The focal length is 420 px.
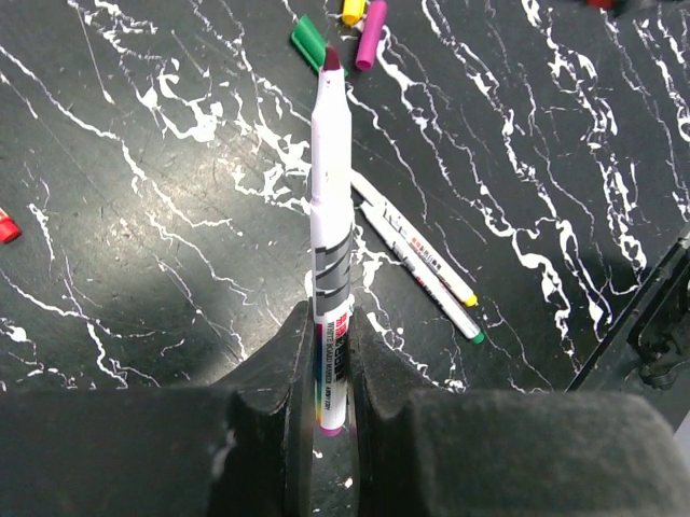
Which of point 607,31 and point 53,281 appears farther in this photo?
point 607,31

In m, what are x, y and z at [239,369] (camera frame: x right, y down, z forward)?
(-0.021, 0.023, 0.089)

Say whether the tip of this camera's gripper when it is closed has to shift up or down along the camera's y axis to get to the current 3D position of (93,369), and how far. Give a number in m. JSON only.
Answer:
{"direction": "down", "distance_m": 0.034}

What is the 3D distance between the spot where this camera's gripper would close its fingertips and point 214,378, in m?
0.110

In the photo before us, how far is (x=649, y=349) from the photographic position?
37.8 centimetres

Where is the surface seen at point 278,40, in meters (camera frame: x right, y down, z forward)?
(-0.035, -0.130, 0.248)

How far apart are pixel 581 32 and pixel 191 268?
377 millimetres

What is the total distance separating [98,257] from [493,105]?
0.283 metres

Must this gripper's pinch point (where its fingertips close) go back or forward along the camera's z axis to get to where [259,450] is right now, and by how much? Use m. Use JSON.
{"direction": "back", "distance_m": 0.098}

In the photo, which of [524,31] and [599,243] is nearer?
[524,31]

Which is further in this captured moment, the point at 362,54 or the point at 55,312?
the point at 362,54

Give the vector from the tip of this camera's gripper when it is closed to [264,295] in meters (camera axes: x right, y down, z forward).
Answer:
(-0.039, 0.001, 0.090)

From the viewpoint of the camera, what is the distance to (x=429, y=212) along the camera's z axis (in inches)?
11.34

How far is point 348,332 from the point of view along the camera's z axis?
12.0 centimetres

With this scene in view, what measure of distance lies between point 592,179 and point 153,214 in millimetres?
348

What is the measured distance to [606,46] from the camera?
0.374 meters

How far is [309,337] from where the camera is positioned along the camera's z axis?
0.113m

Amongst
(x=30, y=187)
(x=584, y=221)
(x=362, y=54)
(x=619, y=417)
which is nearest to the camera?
(x=619, y=417)

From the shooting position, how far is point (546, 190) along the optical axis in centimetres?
33.6

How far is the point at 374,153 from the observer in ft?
0.891

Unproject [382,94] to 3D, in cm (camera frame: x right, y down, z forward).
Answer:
(2.9, -10.9, 27.6)

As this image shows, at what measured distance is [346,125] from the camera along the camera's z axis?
0.276ft

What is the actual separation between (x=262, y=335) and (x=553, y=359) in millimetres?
237

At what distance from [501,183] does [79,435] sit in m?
0.327

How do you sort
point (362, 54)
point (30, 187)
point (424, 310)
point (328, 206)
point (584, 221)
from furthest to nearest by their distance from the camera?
point (584, 221)
point (424, 310)
point (362, 54)
point (30, 187)
point (328, 206)

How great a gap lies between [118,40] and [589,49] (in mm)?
371

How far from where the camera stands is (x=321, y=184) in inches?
3.54
